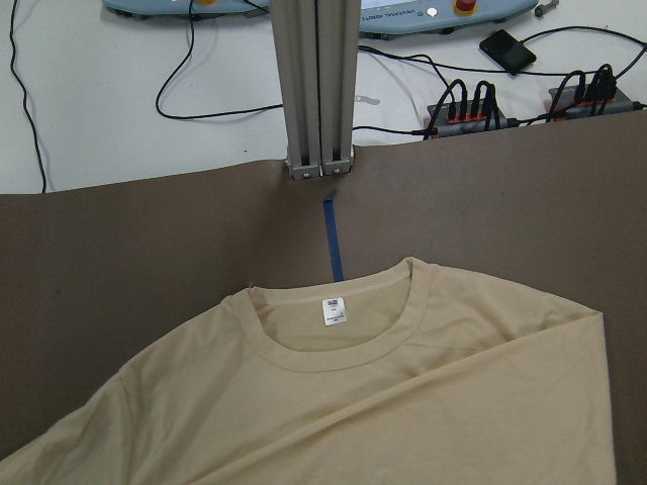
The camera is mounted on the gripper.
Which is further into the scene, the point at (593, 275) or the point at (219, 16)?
point at (219, 16)
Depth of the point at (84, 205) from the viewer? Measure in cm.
49.7
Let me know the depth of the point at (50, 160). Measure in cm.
64.5
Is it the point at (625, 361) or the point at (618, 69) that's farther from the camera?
point at (618, 69)
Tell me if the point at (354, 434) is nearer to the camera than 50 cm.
yes
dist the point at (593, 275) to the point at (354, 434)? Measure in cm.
27.7
